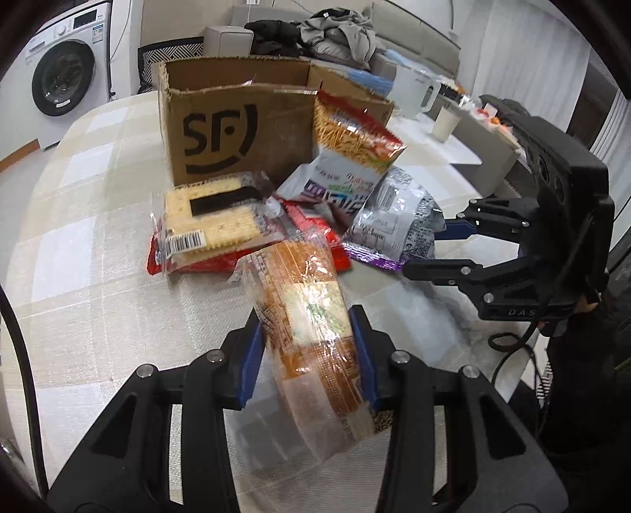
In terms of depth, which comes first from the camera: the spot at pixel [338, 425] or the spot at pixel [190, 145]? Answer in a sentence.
Between the spot at pixel [338, 425] and the spot at pixel [190, 145], the lens is nearest to the spot at pixel [338, 425].
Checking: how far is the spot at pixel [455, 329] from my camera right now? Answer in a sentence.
The spot at pixel [455, 329] sits 19 cm from the camera.
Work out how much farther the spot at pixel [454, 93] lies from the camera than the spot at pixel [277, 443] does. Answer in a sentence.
The depth of the spot at pixel [454, 93] minus the depth of the spot at pixel [277, 443] comes out to 101 cm.
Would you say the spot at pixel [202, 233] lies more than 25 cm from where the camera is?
No.
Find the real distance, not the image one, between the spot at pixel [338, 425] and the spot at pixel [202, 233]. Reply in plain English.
Straight-line distance, the spot at pixel [338, 425] to the spot at pixel [202, 233]: 13 cm.
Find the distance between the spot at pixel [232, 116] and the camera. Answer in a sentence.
The scene depth at the spot at pixel [232, 116] is 15 cm.
